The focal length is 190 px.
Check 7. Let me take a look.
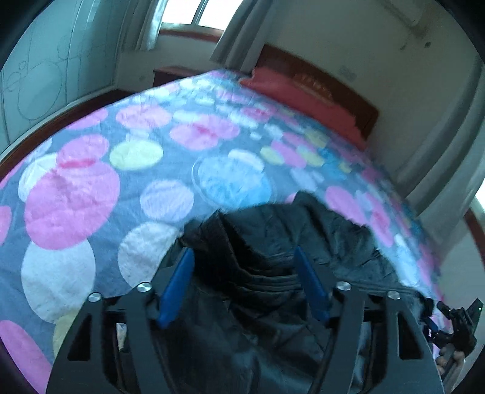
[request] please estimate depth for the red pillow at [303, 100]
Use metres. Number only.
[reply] 1.067
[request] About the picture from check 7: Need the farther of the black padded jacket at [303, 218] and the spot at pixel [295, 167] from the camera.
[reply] spot at pixel [295, 167]
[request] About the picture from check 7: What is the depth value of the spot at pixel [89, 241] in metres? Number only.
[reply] 0.161
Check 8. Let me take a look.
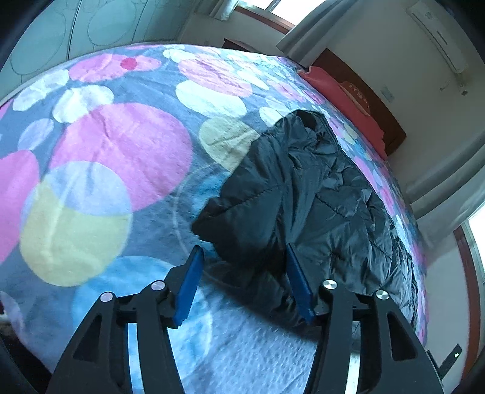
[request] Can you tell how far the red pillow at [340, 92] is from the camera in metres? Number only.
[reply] 1.089
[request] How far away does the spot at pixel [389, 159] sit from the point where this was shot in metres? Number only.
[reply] 1.445
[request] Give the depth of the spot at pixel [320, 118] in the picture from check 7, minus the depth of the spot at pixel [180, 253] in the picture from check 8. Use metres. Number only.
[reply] 0.930
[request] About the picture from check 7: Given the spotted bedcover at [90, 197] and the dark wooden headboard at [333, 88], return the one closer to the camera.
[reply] spotted bedcover
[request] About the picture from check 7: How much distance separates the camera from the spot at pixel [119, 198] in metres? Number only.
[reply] 0.221
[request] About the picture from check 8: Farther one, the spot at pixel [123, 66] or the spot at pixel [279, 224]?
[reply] spot at pixel [123, 66]
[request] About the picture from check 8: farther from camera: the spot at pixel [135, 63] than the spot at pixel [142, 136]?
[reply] yes
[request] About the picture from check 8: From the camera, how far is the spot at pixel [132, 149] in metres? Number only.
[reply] 0.166
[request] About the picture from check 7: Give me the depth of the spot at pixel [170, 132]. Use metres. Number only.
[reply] 0.378
